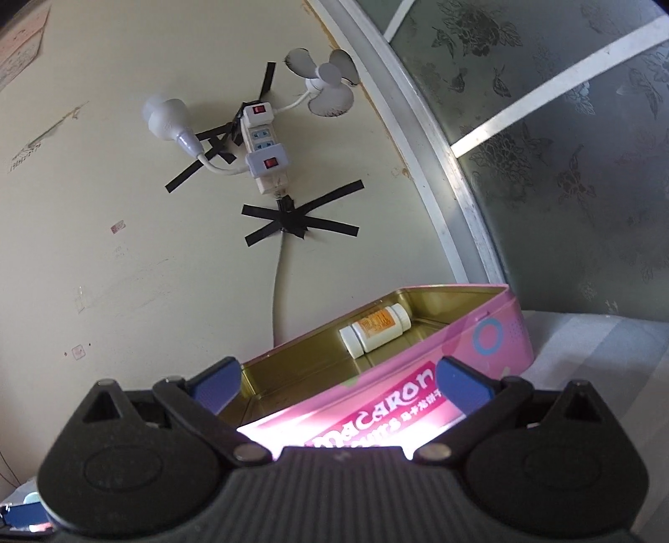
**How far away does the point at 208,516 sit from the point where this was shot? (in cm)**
3.7 centimeters

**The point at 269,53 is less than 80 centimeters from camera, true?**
Yes

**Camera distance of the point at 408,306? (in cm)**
52.5 centimeters

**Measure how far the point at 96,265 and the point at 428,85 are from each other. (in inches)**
28.4 inches

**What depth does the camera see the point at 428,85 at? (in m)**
0.485 meters

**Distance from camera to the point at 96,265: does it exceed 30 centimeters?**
Yes

